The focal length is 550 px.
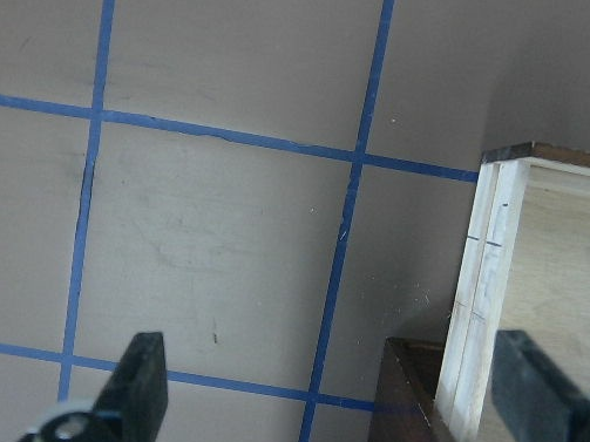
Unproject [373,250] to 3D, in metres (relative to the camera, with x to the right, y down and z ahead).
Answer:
(0.073, 0.027, 0.513)

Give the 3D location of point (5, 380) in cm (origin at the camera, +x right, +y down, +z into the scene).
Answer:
(-27.9, 15.4, 53.0)

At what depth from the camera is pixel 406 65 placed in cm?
48.4

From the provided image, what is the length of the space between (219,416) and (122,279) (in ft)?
0.539

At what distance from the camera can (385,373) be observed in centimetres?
51.2

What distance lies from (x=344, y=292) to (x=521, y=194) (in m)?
0.217

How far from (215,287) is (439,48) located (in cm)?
29.8

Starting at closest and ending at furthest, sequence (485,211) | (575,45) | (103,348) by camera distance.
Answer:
(485,211) < (575,45) < (103,348)

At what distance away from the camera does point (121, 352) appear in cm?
52.7

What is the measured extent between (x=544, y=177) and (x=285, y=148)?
219 mm

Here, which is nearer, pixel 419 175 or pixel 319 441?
pixel 419 175

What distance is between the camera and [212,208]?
50.4 centimetres

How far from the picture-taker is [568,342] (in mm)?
404

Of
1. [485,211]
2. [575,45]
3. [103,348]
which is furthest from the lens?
[103,348]

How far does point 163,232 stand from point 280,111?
0.155 m

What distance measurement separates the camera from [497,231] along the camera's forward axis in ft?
1.155

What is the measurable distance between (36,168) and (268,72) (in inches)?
8.93

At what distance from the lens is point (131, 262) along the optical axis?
20.12 inches

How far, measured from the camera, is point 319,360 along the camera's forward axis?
531 mm

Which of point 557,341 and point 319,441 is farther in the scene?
point 319,441

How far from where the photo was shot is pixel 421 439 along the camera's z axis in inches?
15.26

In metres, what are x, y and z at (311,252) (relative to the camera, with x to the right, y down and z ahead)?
(0.015, 0.029, 0.513)

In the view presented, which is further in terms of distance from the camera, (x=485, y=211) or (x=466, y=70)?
(x=466, y=70)
